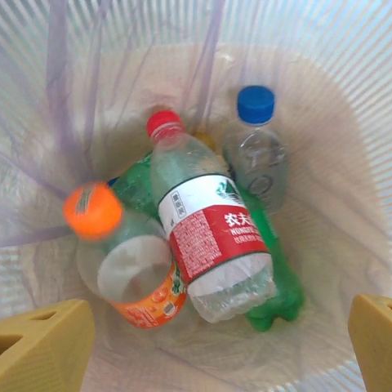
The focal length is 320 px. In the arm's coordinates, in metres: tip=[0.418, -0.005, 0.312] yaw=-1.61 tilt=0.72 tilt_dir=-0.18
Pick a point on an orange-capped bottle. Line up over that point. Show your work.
Orange-capped bottle: at (129, 273)
Where the gripper would land: (195, 292)
Error right in the picture ~ -0.041 m
Error up in the picture ~ 0.010 m
Picture right, in the arm's axes = (cos(yaw), sin(yaw)) = (cos(-1.61), sin(-1.61)) = (-0.039, -0.999)
Picture up, in the arm's axes = (-sin(yaw), cos(yaw)) = (0.999, -0.039)
Move = error right * picture right + error up * picture up = -0.041 * (-0.039, -0.999) + 0.010 * (0.999, -0.039) = (0.012, 0.041) m
Target = tip + move = (0.418, -0.005) + (0.012, 0.041) = (0.430, 0.036) m
Distance to move = sqrt(0.012**2 + 0.041**2) = 0.043 m
Lined up before the move (within 0.02 m)? 0.043 >= 0.02, so no
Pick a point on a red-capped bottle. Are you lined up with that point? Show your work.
Red-capped bottle: at (211, 236)
Where the gripper would land: (195, 292)
Error right in the picture ~ 0.009 m
Error up in the picture ~ 0.034 m
Picture right, in the arm's axes = (cos(yaw), sin(yaw)) = (cos(-1.61), sin(-1.61)) = (-0.039, -0.999)
Picture up, in the arm's axes = (-sin(yaw), cos(yaw)) = (0.999, -0.039)
Move = error right * picture right + error up * picture up = 0.009 * (-0.039, -0.999) + 0.034 * (0.999, -0.039) = (0.034, -0.010) m
Target = tip + move = (0.418, -0.005) + (0.034, -0.010) = (0.452, -0.015) m
Distance to move = sqrt(0.034**2 + (-0.010)**2) = 0.035 m
Lined up (within 0.02 m)? 0.035 >= 0.02, so no
